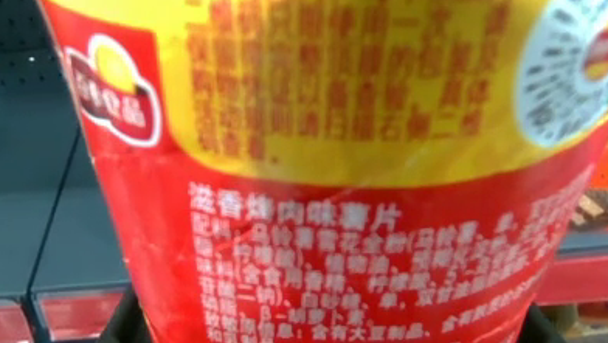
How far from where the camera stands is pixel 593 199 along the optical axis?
391 millimetres

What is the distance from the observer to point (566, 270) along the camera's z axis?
409 mm

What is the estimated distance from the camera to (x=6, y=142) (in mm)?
559

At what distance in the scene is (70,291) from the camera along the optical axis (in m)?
0.418

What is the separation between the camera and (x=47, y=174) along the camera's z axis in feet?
1.702

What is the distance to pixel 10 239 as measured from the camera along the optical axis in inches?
18.19

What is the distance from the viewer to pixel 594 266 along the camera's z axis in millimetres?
410
